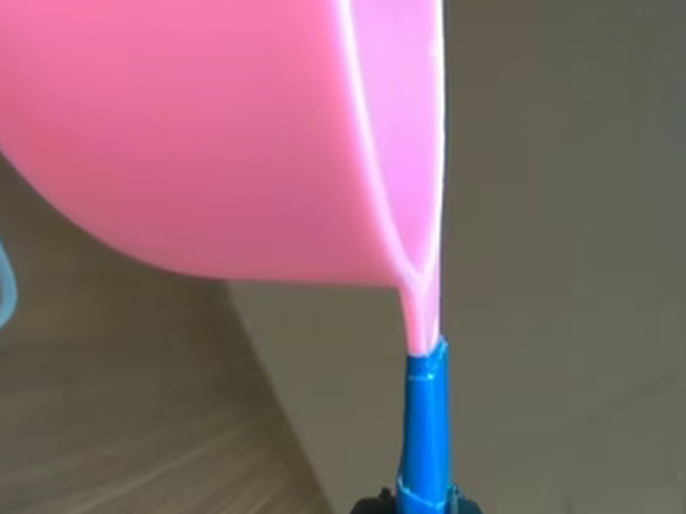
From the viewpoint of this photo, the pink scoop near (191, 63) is 5.9 cm away.
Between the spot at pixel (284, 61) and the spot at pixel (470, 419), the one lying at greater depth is the spot at pixel (470, 419).
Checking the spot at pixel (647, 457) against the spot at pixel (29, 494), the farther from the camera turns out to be the spot at pixel (647, 457).
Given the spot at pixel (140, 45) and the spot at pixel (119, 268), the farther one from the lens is the spot at pixel (119, 268).
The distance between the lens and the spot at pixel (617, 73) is 69.9 cm.
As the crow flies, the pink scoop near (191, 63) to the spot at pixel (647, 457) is 74.0 cm.
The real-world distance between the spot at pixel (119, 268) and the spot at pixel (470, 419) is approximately 36.5 cm.
